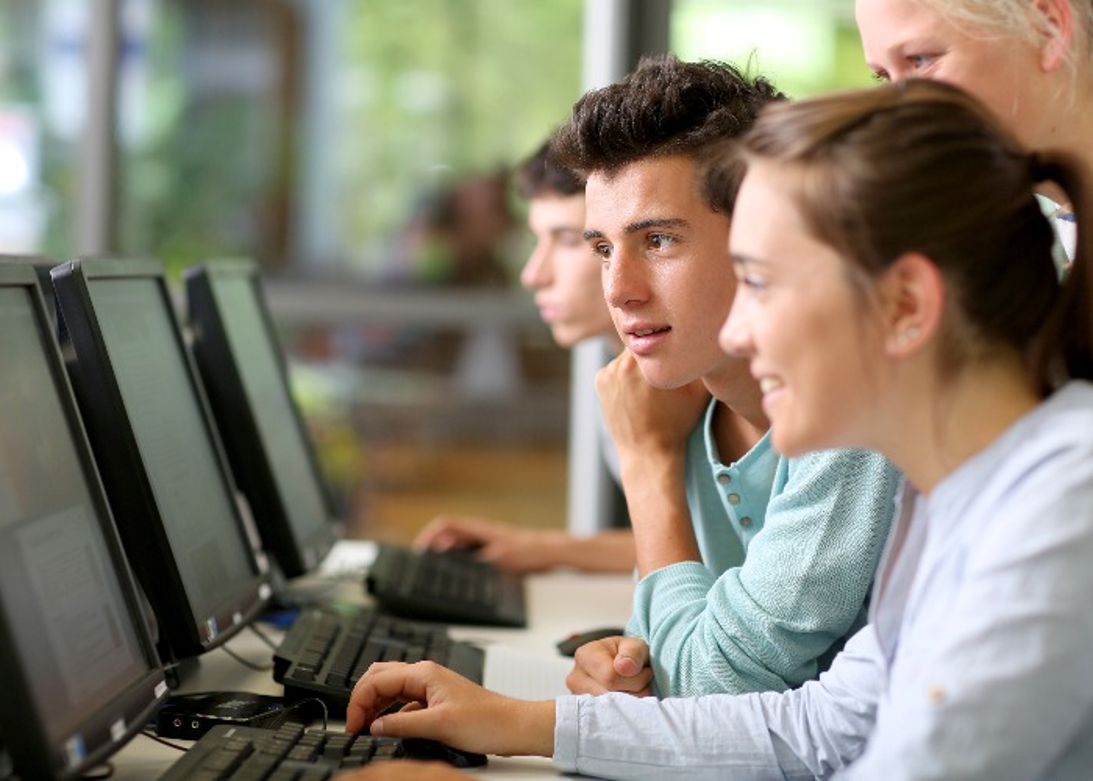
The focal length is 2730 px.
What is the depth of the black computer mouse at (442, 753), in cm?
204.8
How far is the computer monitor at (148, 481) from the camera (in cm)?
218.6
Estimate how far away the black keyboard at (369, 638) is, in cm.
231.9
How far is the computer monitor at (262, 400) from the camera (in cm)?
255.8
